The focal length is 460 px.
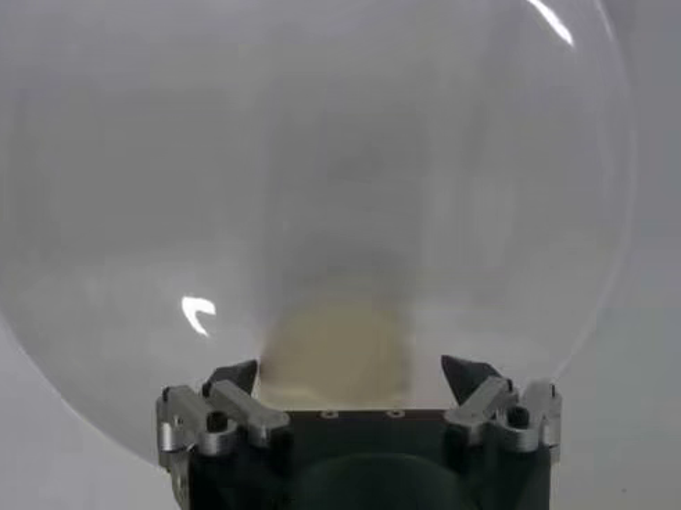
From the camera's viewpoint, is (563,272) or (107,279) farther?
(563,272)

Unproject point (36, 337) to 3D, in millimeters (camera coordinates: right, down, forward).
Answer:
(-144, 39, 211)

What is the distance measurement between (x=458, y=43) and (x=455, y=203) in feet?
0.256

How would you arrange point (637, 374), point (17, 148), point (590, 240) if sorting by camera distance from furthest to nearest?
point (637, 374), point (590, 240), point (17, 148)

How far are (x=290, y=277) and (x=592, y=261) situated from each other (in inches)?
6.55

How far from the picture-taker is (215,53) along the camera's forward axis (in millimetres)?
213

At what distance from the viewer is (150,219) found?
0.224m

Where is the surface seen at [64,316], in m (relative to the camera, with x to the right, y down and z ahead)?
(-0.134, 0.030, 0.217)

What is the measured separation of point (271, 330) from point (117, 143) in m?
0.119

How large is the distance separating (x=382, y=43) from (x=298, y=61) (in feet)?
0.136

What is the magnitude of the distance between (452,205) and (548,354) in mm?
104

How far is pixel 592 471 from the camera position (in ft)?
0.942

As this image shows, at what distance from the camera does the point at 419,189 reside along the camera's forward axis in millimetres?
240

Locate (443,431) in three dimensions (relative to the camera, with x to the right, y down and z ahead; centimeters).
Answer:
(3.4, 5.9, 15.1)

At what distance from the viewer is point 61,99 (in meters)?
0.201

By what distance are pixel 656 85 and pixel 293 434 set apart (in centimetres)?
26.3

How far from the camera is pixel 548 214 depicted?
0.813ft

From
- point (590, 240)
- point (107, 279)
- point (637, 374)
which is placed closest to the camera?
point (107, 279)

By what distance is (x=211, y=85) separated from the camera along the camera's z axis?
21.6cm

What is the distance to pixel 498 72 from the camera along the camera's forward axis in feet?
0.756

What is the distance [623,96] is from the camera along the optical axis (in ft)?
0.756

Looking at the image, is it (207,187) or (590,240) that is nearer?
(207,187)

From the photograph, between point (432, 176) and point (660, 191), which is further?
point (660, 191)
